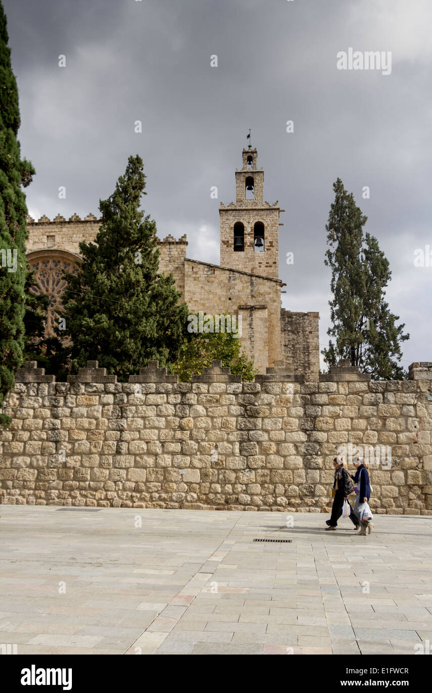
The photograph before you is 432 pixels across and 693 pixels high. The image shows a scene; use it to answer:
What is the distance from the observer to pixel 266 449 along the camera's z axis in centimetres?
1082

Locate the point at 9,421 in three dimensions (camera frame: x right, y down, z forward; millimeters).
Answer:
(-4181, 1525, 10571)

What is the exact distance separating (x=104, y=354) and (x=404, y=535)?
12282 mm

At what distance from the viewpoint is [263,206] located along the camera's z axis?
3598 centimetres

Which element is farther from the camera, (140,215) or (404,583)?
(140,215)

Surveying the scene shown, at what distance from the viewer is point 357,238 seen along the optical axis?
31527 mm

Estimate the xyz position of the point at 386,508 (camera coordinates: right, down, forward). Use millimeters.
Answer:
(3401, 3229, 10428)

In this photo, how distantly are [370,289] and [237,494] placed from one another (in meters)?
21.8

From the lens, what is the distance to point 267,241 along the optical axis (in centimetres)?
3566

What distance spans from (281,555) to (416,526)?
3.66m

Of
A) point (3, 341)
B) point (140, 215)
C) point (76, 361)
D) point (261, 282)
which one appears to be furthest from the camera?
point (261, 282)

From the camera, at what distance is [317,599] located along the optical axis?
448 centimetres

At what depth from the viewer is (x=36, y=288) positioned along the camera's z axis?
94.7 feet

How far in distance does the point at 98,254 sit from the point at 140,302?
302 cm

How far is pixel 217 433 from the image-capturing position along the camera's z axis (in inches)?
433

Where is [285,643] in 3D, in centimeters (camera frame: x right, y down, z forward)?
(45, 192, 337)

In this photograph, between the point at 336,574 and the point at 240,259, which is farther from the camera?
the point at 240,259

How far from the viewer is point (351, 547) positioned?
23.0 ft

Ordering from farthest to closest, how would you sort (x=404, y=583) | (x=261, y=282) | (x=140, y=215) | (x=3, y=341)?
(x=261, y=282), (x=140, y=215), (x=3, y=341), (x=404, y=583)

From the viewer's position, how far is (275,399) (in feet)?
35.9

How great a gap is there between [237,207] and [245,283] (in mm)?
9874

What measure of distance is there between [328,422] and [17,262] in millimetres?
6859

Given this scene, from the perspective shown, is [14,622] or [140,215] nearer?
[14,622]
